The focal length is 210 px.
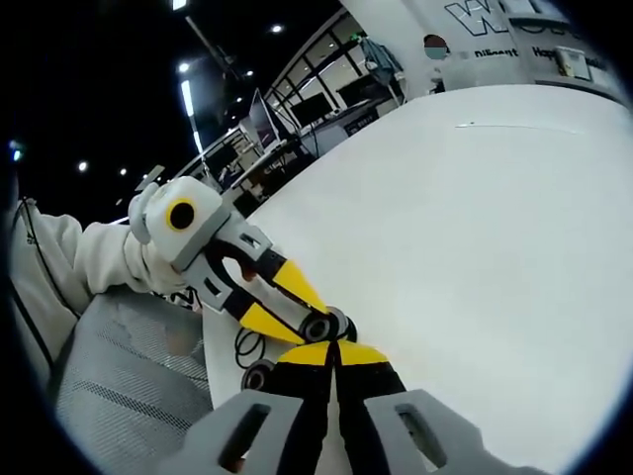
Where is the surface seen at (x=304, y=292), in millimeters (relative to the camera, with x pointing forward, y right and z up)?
(148, -15, -35)

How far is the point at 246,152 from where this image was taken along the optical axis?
3960 millimetres

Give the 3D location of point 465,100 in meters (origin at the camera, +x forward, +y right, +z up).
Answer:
(0.428, 0.436, 0.447)

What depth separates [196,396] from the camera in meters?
0.181

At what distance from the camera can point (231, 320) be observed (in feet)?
0.805

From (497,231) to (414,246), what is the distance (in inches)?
3.01

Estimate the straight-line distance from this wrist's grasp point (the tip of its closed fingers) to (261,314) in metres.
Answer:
0.053

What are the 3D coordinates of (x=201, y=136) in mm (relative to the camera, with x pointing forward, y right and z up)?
(3982, -3034, 2639)

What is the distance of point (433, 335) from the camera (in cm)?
10.9

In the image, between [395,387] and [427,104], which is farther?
[427,104]

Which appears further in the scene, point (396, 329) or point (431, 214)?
point (431, 214)

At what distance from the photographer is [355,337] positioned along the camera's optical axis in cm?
13.5

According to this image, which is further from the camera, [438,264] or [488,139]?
[488,139]

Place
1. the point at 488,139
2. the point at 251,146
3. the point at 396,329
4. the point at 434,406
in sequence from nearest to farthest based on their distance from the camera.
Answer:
the point at 434,406, the point at 396,329, the point at 488,139, the point at 251,146

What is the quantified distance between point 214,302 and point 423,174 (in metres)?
0.282

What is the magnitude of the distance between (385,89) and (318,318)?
2.652 m

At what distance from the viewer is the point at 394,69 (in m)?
1.623

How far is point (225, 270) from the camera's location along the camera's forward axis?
7.14 inches

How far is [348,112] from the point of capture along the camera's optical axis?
6.514ft

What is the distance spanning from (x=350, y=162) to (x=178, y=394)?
1.752ft

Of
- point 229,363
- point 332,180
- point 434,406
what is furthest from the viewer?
point 332,180

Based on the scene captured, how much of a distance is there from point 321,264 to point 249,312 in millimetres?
105

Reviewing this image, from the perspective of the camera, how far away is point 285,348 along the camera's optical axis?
0.542 feet

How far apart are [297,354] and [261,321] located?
61 mm

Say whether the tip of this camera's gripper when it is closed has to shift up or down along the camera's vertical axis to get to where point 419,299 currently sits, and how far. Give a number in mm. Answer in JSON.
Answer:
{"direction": "up", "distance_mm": 23}

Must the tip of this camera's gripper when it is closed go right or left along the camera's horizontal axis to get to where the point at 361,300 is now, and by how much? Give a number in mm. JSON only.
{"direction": "right", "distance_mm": 25}

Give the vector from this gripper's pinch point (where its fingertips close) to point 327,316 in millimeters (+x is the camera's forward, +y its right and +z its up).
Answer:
(16, -2, 11)
